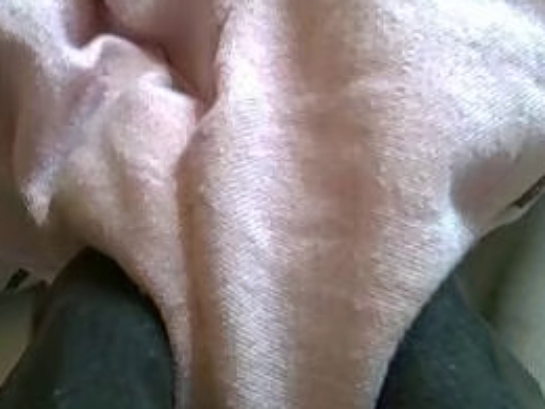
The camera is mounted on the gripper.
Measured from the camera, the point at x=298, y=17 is 8.5 cm away.
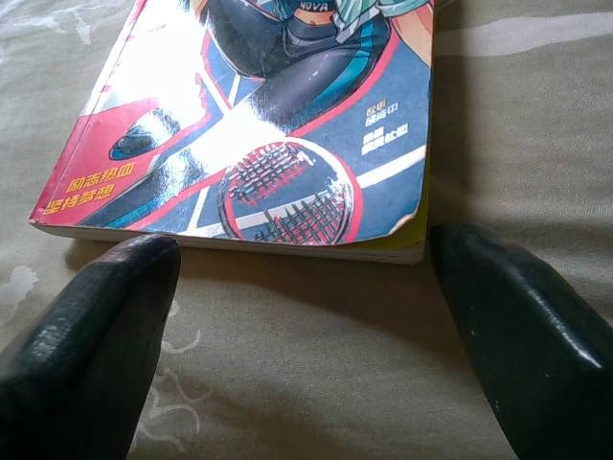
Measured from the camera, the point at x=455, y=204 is 11.2 cm away.
